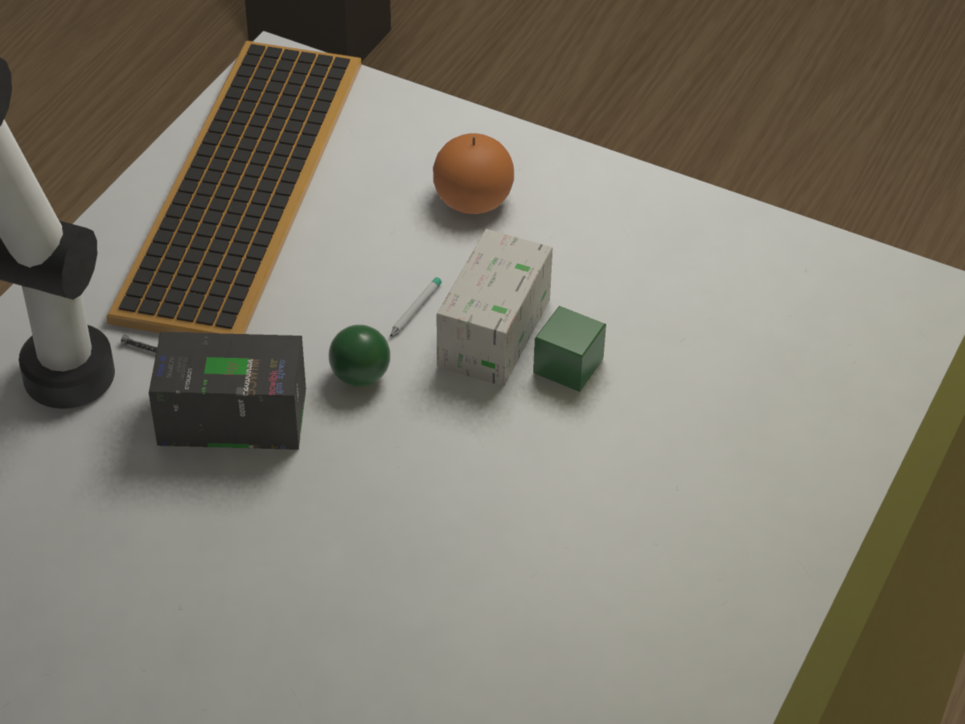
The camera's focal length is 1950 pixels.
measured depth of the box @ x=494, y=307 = 177 cm
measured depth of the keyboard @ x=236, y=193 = 195 cm
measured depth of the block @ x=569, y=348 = 176 cm
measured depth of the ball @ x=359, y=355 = 175 cm
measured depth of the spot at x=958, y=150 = 338 cm
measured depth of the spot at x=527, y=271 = 180 cm
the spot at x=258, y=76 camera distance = 208 cm
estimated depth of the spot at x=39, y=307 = 170 cm
